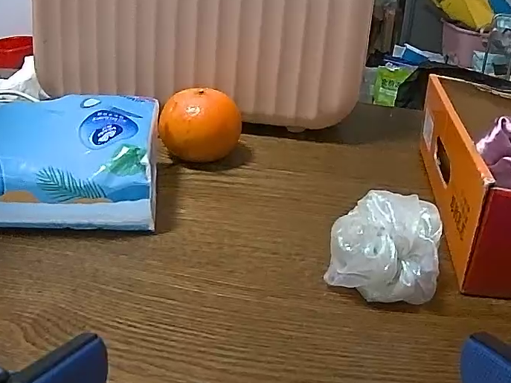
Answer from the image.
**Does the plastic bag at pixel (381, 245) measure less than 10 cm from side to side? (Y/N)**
Y

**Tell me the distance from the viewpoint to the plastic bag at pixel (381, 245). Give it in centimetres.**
Approximately 28.0 cm

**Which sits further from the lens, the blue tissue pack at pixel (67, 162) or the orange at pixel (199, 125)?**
The orange

